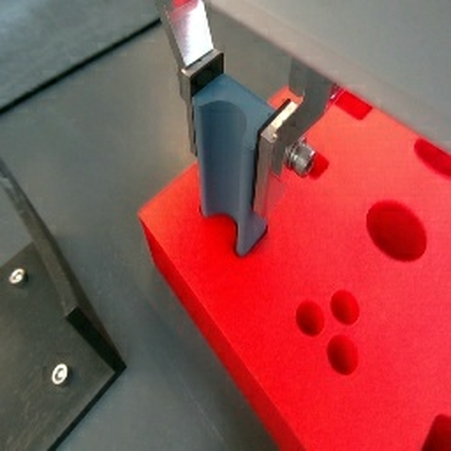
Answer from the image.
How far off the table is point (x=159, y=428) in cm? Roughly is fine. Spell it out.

zero centimetres

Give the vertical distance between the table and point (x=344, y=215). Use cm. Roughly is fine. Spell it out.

five centimetres

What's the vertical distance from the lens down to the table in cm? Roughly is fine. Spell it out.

nineteen centimetres

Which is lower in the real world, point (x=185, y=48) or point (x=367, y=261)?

point (x=367, y=261)

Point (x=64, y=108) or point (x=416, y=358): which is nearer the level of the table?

point (x=64, y=108)

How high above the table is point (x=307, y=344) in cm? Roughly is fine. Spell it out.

five centimetres

